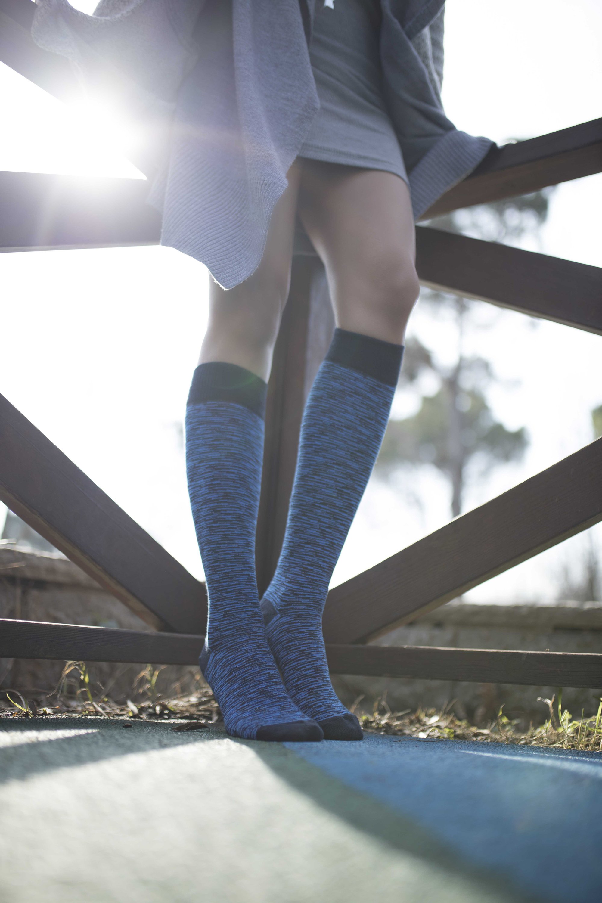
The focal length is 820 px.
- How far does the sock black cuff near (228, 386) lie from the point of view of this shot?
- About 93.1 cm.
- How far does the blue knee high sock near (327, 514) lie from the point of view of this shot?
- About 86.7 cm.
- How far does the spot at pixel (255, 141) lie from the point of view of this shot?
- About 86.9 cm.
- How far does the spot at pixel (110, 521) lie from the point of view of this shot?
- About 100.3 cm.
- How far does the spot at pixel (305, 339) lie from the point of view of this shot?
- About 128.0 cm.
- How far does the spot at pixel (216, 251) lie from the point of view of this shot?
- About 86.6 cm.
